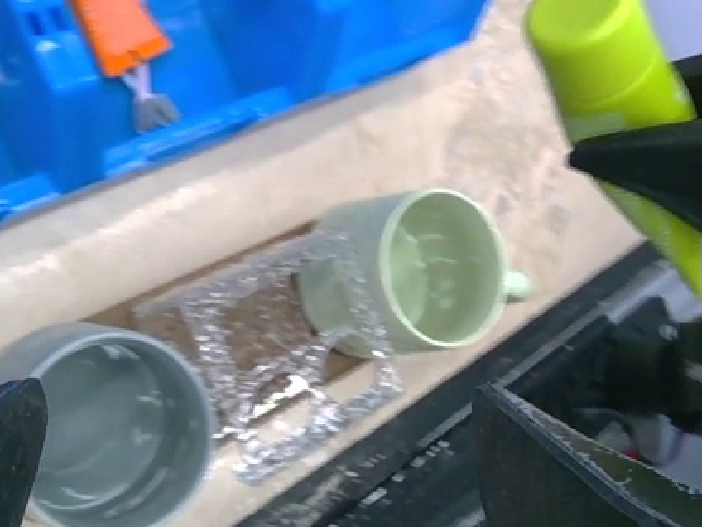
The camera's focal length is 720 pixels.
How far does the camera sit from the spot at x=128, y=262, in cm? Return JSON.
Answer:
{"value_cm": 42.2}
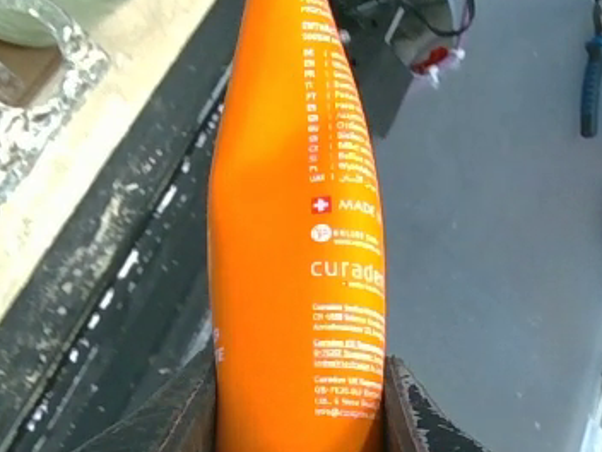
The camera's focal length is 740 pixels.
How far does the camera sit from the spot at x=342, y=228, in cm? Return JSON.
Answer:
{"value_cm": 12.9}
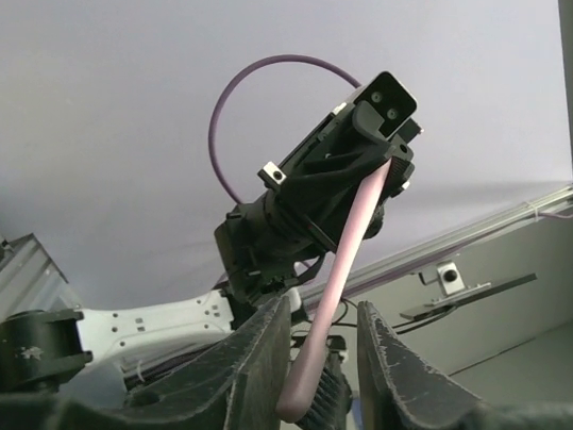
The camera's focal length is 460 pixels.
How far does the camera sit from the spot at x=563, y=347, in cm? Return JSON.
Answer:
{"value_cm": 279.5}
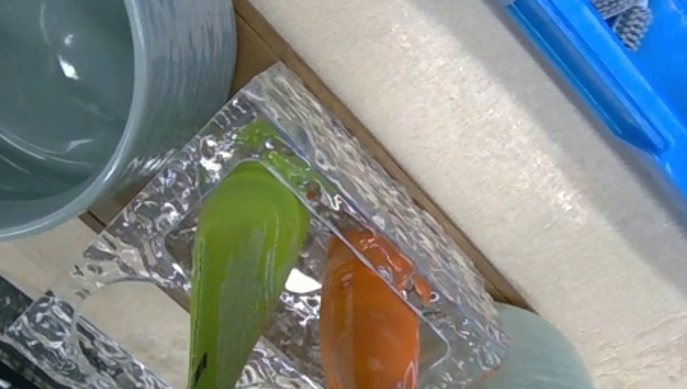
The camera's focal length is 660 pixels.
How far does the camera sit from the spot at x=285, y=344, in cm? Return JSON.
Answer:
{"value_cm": 17.8}
